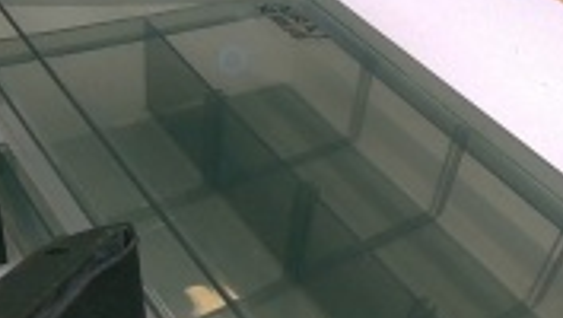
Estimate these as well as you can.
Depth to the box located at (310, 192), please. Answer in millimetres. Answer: About 192 millimetres.
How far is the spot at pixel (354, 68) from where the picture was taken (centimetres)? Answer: About 26.1 centimetres.
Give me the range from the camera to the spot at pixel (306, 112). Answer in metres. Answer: About 0.287 metres.
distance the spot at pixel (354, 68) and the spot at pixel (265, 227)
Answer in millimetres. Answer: About 76 millimetres.
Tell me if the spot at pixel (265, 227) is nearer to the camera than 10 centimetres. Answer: Nope.
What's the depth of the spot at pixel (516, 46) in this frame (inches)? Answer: About 14.2 inches.
